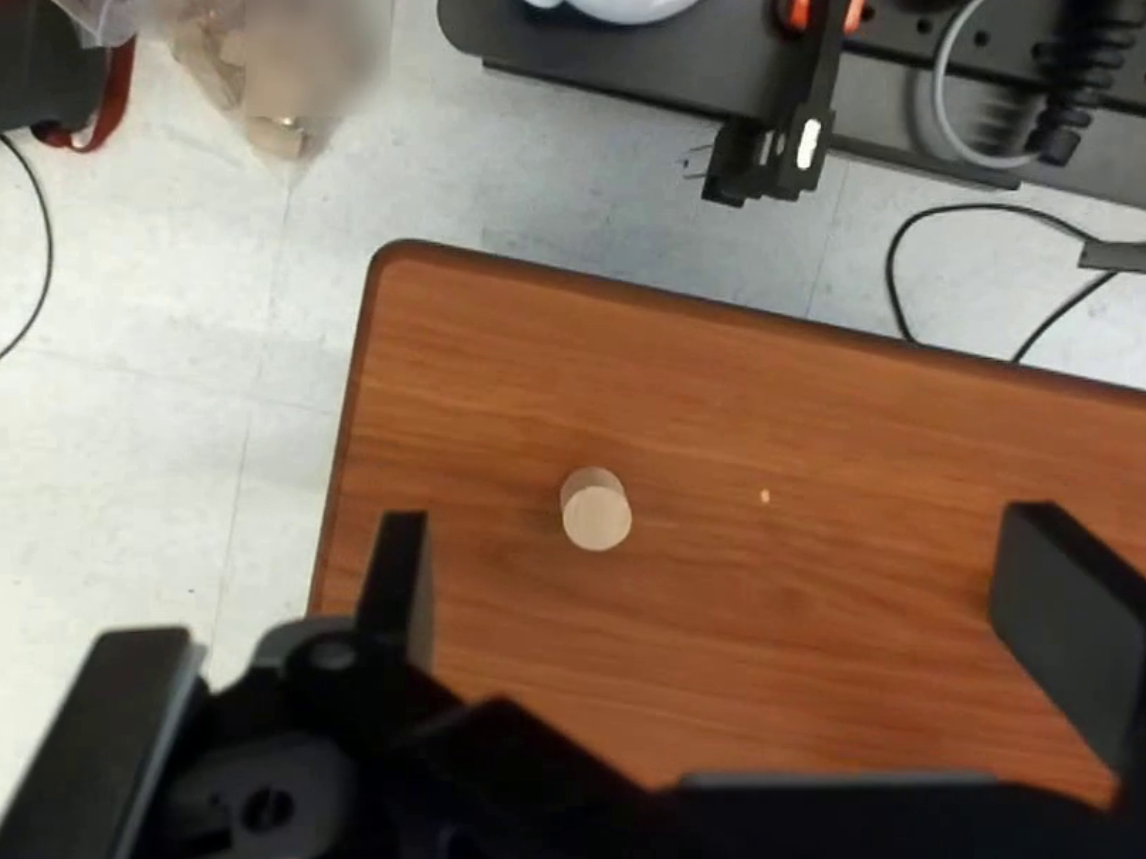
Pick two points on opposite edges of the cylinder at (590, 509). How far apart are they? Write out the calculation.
Real span ≈ 2.9 cm
Edges: (562, 513), (629, 505)
Span in the image = √((629 − 562)² + (513 − 505)²) = 67 px
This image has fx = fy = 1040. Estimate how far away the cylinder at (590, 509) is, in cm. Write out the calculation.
Depth = focal length × real span ÷ span in the image = 1040 × 2.9 ÷ 67 = 45.0 cm
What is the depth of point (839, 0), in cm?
42.0
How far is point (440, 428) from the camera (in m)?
0.467
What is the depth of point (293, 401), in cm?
126.7
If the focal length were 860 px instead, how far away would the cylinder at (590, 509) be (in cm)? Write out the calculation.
Depth = focal length × real span ÷ span in the image = 860 × 2.9 ÷ 67 = 37.2 cm
